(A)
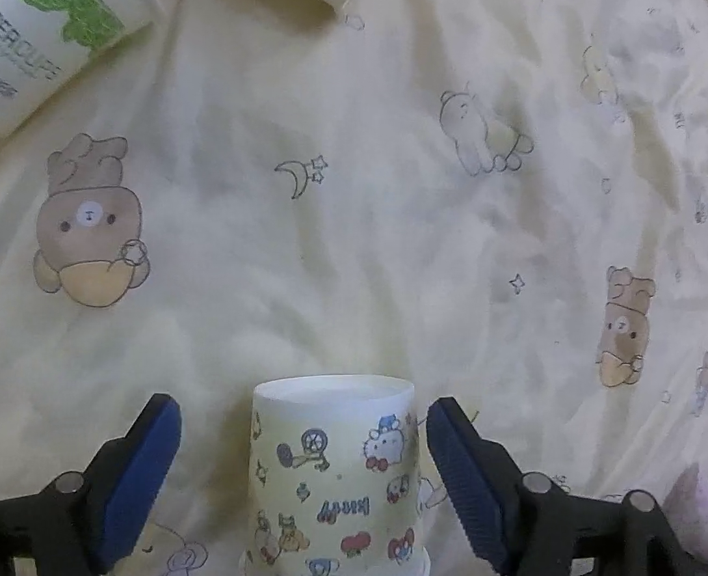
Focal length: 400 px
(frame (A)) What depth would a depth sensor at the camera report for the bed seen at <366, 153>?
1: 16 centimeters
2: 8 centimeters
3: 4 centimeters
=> 1
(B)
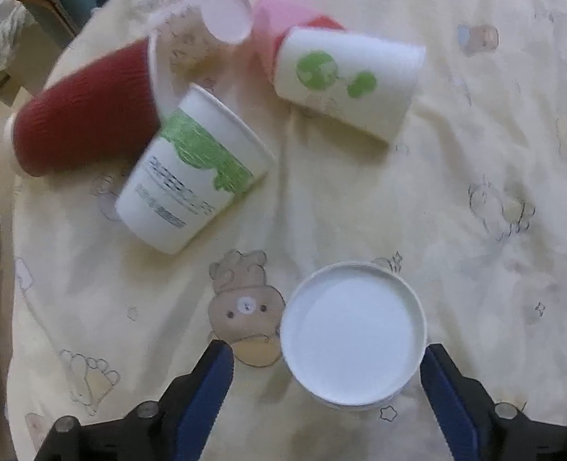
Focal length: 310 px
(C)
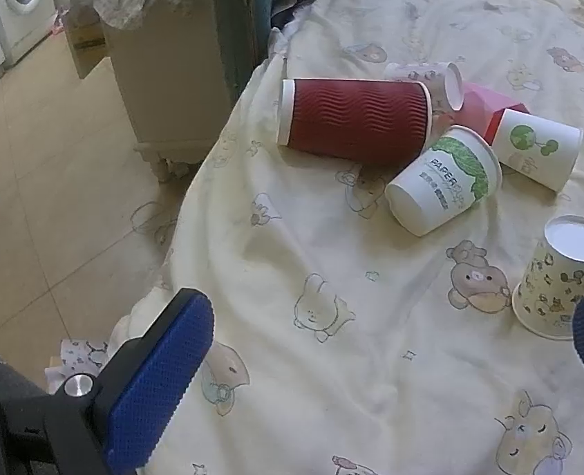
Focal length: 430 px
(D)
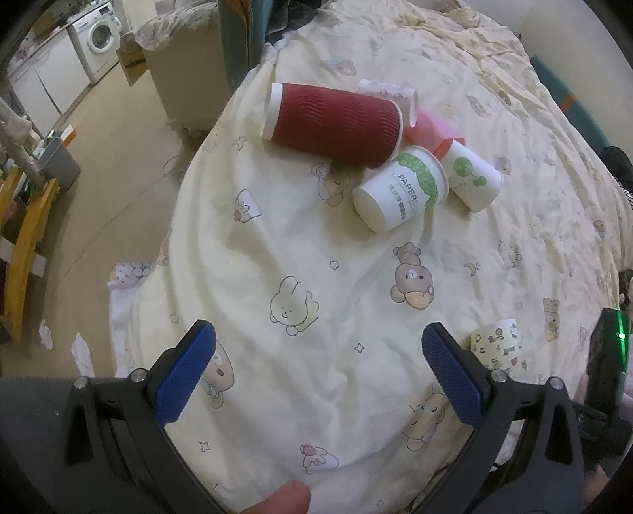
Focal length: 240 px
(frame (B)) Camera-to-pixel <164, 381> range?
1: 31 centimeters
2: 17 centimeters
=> 2
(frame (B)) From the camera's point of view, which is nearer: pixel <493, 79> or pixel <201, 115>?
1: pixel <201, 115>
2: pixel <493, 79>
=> 1
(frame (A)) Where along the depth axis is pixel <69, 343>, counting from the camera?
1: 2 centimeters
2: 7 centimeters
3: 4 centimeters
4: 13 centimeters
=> 4
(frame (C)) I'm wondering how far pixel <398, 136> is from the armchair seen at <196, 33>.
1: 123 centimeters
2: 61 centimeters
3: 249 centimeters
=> 2
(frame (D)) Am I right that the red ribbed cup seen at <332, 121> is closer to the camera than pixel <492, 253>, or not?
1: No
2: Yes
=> 2
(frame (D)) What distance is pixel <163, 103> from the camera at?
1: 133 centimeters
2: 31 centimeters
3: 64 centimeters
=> 3
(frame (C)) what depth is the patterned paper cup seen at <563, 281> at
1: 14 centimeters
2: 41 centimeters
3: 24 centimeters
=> 3
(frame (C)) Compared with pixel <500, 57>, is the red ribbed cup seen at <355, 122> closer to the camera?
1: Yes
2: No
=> 1
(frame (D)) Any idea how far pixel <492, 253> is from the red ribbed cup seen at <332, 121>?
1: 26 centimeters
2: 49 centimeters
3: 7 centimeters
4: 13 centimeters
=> 1
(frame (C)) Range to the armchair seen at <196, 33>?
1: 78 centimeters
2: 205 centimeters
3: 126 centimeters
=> 1
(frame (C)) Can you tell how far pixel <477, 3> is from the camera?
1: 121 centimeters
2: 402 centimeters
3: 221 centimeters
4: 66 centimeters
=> 4
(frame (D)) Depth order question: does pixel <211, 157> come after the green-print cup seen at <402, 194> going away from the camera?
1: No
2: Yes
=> 2
